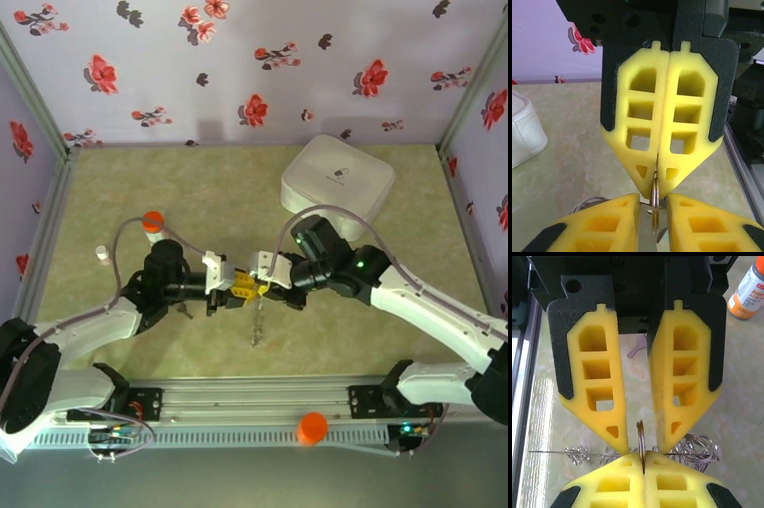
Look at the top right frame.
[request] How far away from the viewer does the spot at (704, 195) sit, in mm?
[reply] 301 mm
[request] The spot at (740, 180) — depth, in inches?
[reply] 12.7 in
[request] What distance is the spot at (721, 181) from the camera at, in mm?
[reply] 320 mm
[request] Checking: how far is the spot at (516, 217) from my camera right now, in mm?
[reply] 300 mm
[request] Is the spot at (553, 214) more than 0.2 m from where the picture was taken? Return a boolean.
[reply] true
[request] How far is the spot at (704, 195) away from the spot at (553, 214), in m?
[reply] 0.220 m
